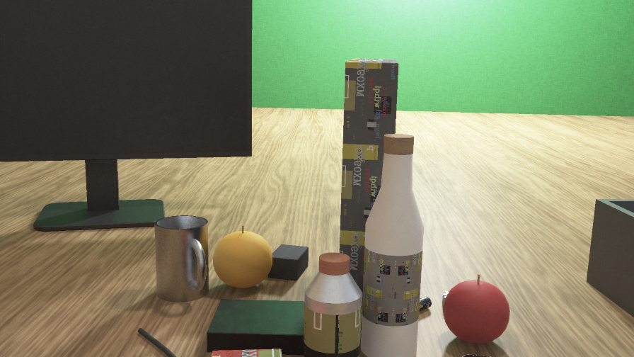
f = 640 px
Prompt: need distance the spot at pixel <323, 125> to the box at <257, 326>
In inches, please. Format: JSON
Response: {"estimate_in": 76.4}

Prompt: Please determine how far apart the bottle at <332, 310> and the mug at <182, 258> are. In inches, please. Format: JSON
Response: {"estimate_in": 10.3}

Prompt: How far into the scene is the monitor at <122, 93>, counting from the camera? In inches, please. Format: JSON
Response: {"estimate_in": 44.7}

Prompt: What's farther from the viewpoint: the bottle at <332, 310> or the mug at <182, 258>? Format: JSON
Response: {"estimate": "mug"}

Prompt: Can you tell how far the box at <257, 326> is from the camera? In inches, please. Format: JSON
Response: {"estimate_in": 26.8}

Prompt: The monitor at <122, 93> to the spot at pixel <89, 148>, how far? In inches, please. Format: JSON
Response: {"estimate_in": 4.6}

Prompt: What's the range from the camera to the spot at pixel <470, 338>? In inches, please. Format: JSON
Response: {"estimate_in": 27.0}

